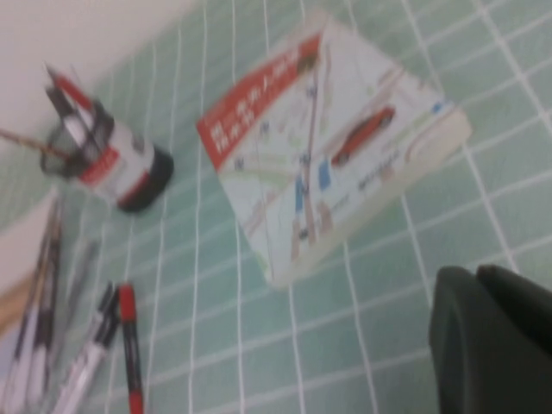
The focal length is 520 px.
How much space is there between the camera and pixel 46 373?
0.51 meters

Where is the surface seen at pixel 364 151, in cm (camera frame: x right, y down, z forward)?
(6.7, -4.3, 36.5)

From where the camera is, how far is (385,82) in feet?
1.26

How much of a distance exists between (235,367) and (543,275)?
207 millimetres

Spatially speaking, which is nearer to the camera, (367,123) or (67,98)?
(367,123)

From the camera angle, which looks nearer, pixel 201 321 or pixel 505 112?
pixel 505 112

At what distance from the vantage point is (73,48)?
2.645 ft

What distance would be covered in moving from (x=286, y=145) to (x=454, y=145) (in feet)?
0.45

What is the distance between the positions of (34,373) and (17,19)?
1.706 feet

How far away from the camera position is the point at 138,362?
43.6cm

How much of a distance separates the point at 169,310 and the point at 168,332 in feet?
0.07

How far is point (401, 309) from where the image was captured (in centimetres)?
30.8

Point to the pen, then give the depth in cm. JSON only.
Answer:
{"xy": [129, 350], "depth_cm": 44.4}

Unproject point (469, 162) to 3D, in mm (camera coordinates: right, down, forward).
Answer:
(124, -31, 326)

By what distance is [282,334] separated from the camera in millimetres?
355

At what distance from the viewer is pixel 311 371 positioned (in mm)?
327

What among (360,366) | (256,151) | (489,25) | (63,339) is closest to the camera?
(360,366)

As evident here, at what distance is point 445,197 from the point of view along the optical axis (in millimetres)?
325
